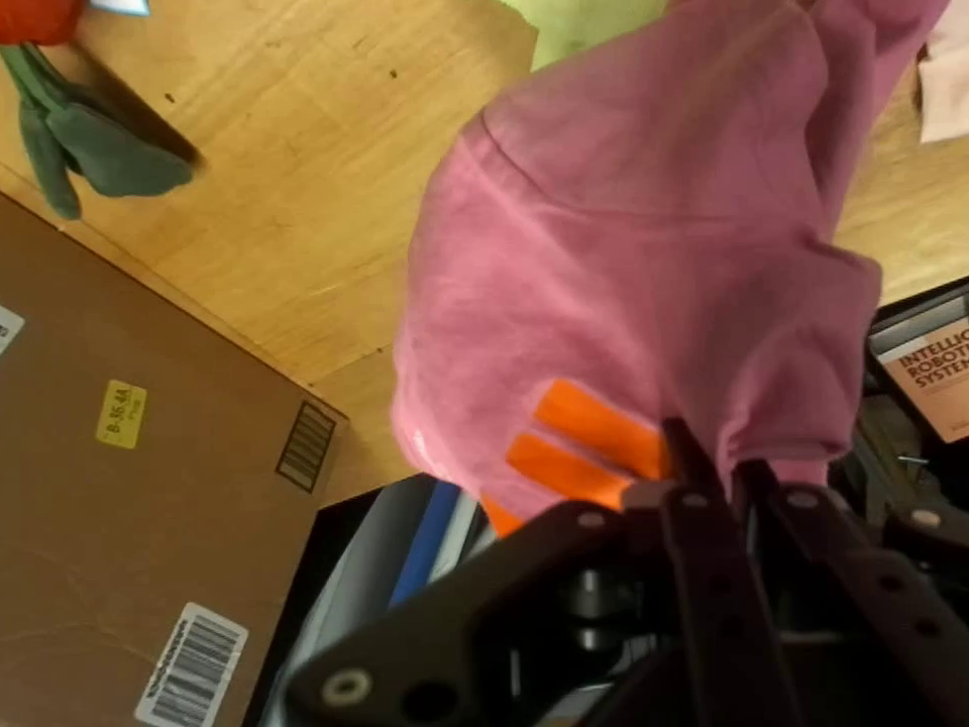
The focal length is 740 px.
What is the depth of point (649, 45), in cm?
17.7
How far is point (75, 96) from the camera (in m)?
0.418
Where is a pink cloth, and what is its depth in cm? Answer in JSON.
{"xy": [630, 271], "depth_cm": 17.1}
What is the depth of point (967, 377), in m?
1.026
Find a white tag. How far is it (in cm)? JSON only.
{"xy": [186, 690], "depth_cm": 48.7}
